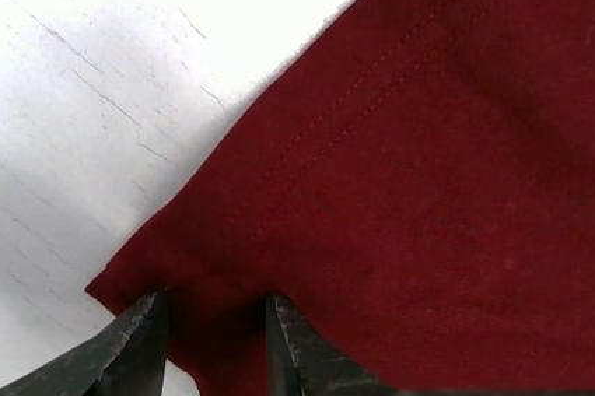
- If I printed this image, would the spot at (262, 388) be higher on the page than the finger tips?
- No
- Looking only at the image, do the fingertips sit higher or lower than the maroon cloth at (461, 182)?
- Lower
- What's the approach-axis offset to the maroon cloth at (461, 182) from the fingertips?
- 2.0 cm
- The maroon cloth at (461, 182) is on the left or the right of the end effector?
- Right
